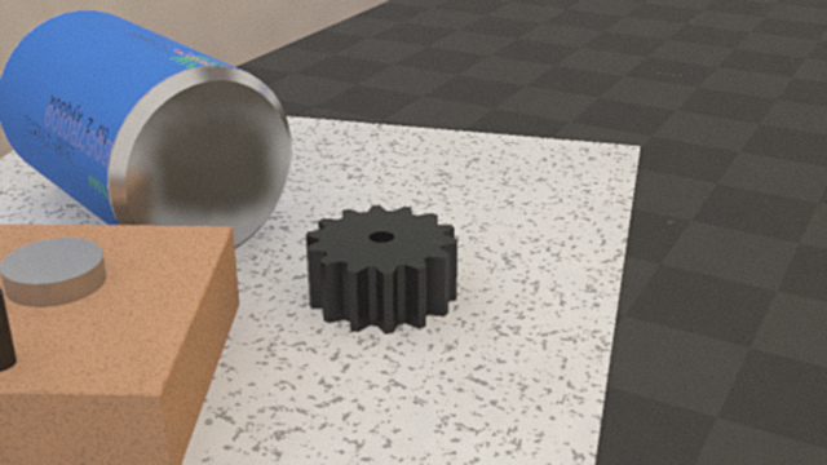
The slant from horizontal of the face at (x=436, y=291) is 90 degrees.
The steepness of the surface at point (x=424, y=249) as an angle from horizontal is 0 degrees.
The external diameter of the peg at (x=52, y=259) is 0.029 metres.
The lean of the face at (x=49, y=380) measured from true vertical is 90 degrees.
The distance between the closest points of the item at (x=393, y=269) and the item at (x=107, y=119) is 0.032 metres.
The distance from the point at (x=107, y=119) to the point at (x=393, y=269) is 0.111 metres.
